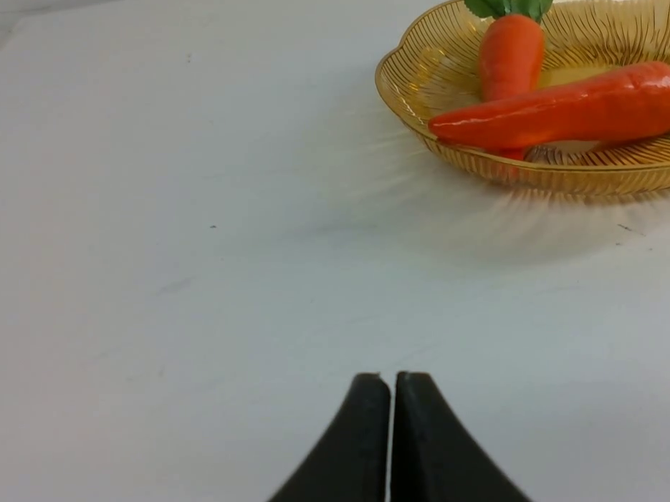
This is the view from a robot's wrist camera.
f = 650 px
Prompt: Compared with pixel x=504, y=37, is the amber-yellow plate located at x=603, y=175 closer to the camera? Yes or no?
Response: yes

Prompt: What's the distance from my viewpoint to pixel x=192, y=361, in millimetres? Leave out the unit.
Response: 302

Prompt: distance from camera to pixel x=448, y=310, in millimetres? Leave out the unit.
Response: 297

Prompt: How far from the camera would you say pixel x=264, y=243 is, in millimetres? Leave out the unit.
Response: 359

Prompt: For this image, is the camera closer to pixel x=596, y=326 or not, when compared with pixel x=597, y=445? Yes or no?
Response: no

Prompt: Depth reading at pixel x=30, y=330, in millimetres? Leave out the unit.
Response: 338

